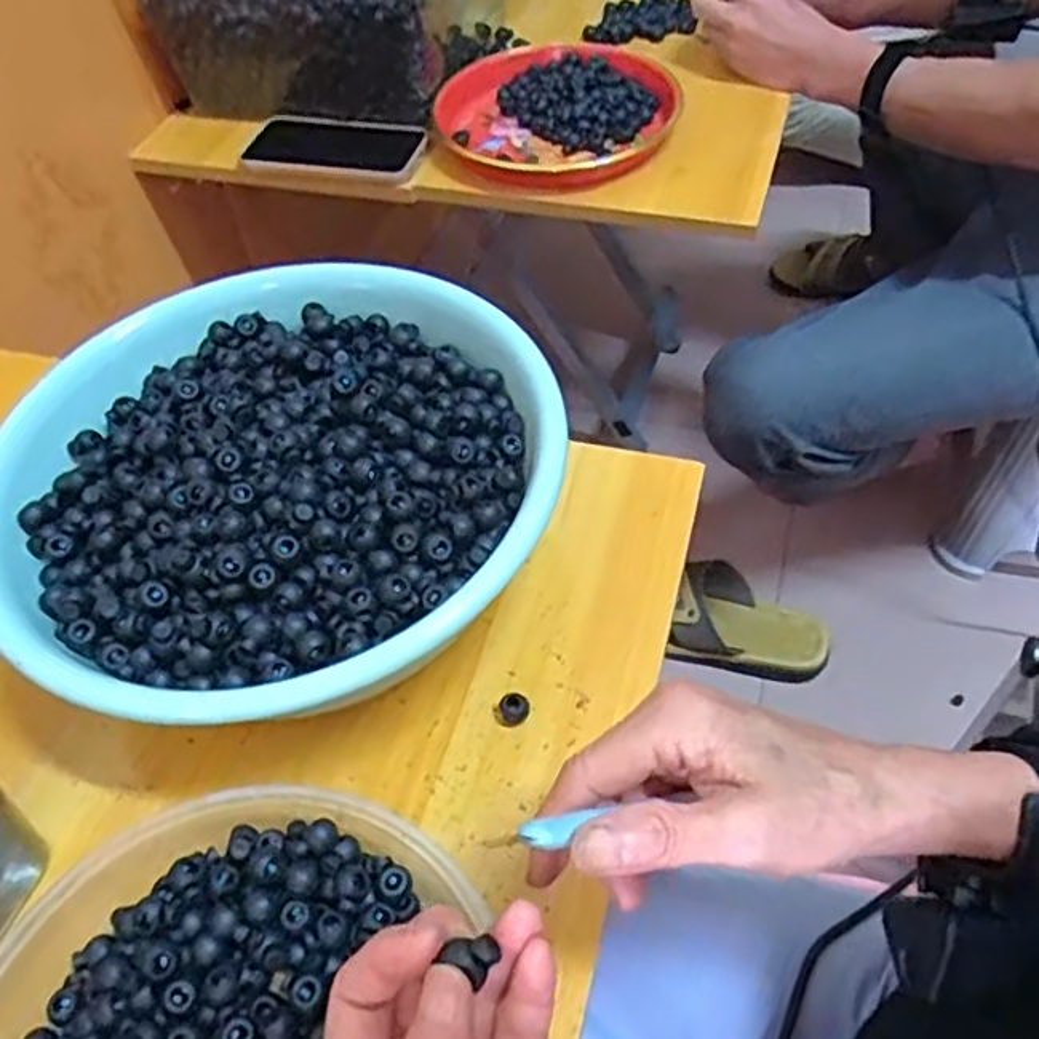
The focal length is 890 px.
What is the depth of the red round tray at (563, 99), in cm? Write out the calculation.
Edges: (431, 118), (680, 107)
True size: about 22.8 cm
Size in the image = sqrt((680 - 431)^2 + (118 - 107)^2) = 249 px
Distance from the camera = focal length * true size / size in the image = 890 * 22.8 / 249 = 81.5 cm
